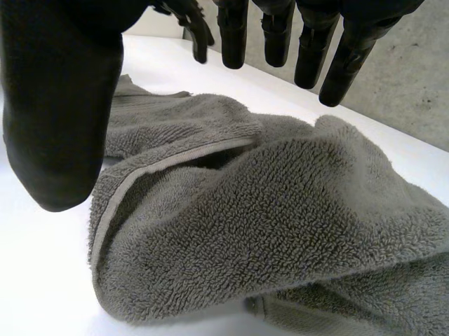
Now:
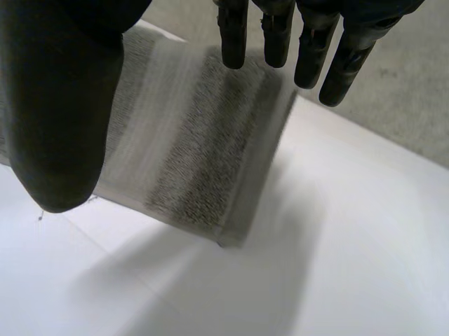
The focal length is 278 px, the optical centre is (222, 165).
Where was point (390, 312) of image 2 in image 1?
out of view
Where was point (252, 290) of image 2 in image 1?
out of view
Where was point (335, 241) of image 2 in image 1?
out of view
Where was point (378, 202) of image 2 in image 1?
out of view
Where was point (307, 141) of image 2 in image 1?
out of view
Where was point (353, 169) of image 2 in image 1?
out of view
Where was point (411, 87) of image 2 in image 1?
out of view
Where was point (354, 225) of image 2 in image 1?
out of view
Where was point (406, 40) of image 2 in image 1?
out of view
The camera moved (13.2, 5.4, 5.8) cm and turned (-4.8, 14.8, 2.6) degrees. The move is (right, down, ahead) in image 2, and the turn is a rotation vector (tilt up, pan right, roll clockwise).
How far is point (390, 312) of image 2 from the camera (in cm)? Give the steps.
In image 1: out of view, so can't triangulate
Depth by eye: about 27.2 cm
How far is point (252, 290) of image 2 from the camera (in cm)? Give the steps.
In image 1: out of view, so can't triangulate
Depth by eye: about 25.1 cm
